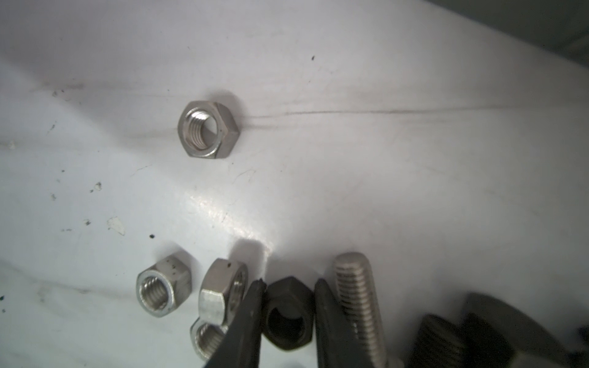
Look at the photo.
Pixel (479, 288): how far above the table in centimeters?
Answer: 0.0 cm
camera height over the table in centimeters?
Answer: 9.3 cm
